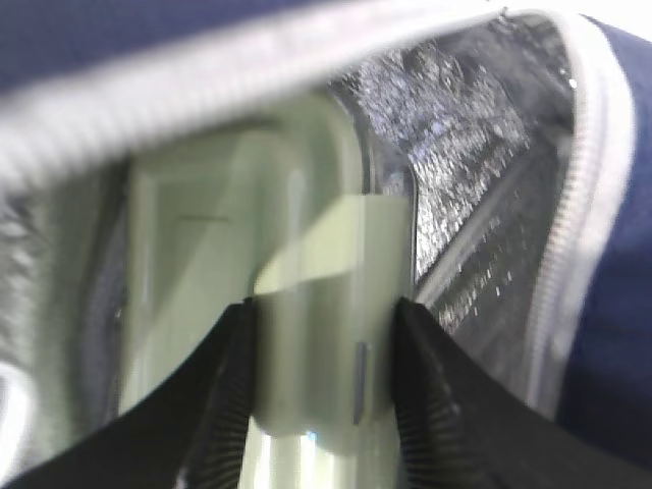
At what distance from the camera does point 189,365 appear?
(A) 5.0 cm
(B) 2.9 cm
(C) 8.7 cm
C
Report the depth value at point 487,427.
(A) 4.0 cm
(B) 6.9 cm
B
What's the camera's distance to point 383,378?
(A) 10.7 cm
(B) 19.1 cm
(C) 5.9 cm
A
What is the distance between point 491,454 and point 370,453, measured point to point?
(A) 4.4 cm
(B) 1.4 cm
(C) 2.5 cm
A
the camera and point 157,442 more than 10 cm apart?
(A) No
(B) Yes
A
